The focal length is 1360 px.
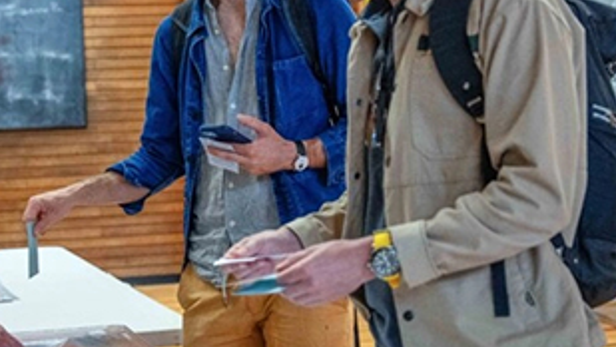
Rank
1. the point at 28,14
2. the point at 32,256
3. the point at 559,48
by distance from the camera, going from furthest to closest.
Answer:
the point at 28,14
the point at 32,256
the point at 559,48

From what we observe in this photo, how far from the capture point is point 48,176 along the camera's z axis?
26.3 feet

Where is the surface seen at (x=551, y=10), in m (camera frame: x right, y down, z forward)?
(0.30, -0.20, 1.73)

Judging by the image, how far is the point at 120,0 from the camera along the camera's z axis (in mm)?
8074

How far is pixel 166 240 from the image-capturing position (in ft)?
27.2

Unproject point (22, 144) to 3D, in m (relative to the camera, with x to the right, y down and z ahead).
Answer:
(-1.68, -0.17, 7.94)

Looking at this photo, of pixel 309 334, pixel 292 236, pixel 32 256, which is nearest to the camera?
pixel 292 236

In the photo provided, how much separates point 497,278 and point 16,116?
6391 mm

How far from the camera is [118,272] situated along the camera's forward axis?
8.16m

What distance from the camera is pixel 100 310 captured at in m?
3.35

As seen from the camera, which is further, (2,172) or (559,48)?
(2,172)

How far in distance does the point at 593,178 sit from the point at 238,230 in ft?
3.47

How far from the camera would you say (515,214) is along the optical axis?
5.56ft

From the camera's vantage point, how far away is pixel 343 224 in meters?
2.11

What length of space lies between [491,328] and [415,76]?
344mm

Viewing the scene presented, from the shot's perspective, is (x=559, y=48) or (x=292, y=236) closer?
(x=559, y=48)

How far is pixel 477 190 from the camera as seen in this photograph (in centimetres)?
182

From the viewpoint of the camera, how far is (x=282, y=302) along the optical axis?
8.93 feet

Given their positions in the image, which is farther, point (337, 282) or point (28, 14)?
point (28, 14)

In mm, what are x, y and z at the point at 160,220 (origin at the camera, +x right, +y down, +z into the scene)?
(-900, 287, 8267)

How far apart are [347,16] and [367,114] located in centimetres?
82

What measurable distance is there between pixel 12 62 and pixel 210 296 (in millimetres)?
5310

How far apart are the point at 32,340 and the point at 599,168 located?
144 cm
